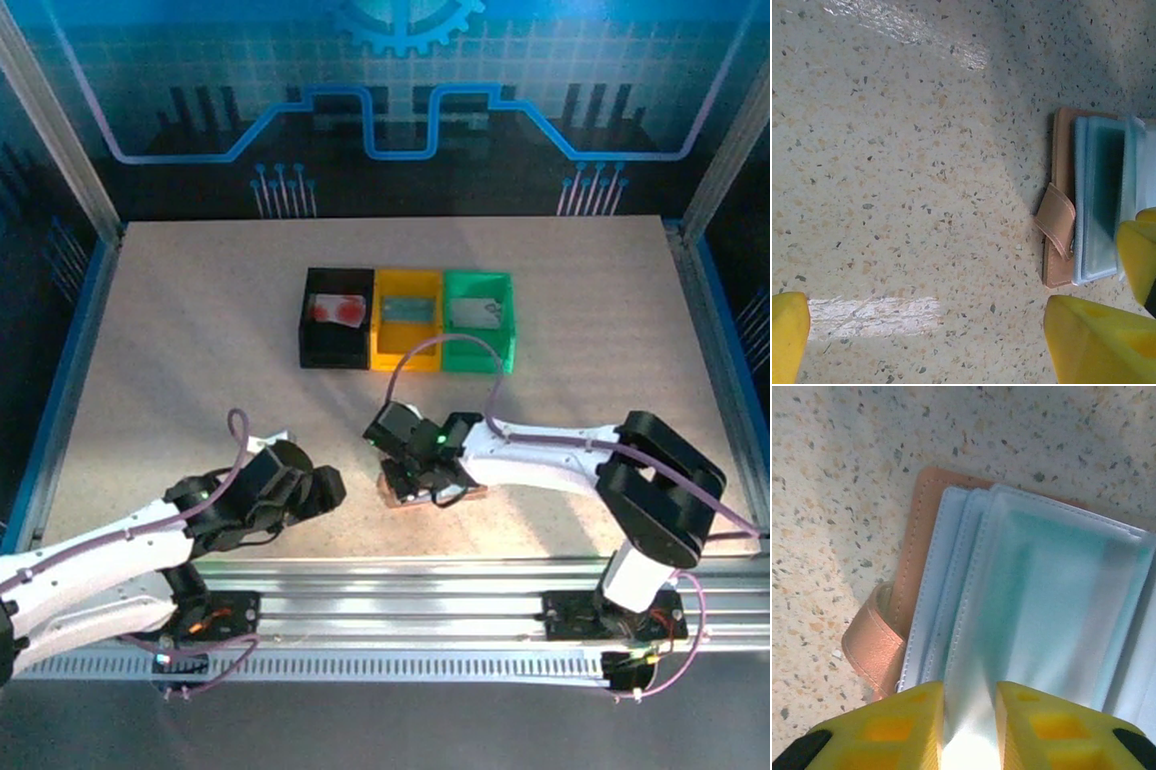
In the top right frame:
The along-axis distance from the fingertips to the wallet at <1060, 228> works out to 7.9cm.
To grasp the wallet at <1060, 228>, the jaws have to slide right.
